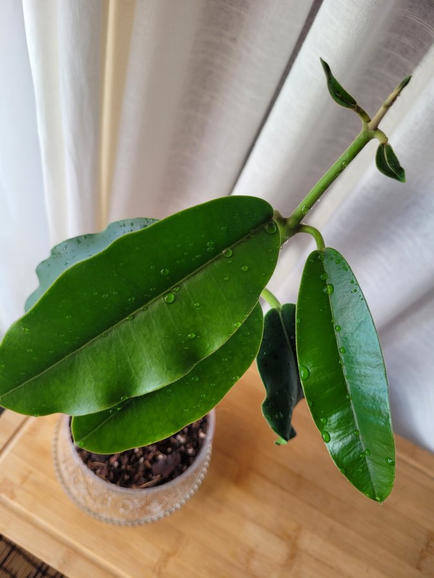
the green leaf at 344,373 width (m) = 0.037
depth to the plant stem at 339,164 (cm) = 29.1
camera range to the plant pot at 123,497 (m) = 0.374
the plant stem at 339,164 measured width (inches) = 0.2
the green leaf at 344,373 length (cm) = 11.4
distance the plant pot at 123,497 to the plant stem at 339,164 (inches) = 8.8
